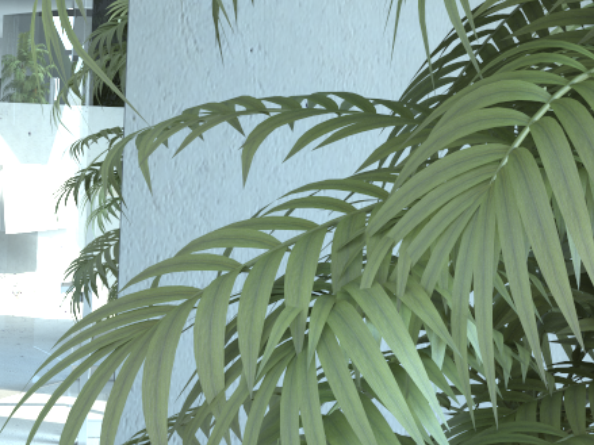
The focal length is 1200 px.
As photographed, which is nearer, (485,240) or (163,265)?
(485,240)

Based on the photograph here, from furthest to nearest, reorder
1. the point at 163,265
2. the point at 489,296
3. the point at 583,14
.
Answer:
the point at 583,14
the point at 163,265
the point at 489,296

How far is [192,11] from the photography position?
1.86m

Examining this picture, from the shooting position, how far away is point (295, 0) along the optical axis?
1892 mm

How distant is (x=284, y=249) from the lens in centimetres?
70

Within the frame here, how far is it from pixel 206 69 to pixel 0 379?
1.90 ft

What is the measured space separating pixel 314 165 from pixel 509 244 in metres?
1.29

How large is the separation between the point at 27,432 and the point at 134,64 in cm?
60

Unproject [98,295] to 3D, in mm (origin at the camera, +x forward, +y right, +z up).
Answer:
(1877, -312, -114)

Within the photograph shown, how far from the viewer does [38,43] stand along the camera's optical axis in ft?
6.01

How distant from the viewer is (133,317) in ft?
2.26

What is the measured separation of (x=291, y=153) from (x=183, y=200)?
42.7 inches

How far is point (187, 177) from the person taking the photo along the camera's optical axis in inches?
73.9

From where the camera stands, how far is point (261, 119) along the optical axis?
1.89 meters

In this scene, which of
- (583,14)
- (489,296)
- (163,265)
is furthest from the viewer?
(583,14)

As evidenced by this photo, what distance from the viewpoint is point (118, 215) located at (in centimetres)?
188

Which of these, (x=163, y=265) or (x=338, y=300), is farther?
(x=163, y=265)

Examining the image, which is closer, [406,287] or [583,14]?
[406,287]

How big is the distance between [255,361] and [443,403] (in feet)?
1.24

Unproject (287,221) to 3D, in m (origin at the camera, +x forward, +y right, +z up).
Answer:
(0.74, -0.01, 0.00)

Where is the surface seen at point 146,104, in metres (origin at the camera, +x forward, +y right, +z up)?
(1.86, -0.23, 0.18)

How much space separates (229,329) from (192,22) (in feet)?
4.17

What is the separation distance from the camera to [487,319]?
63 cm
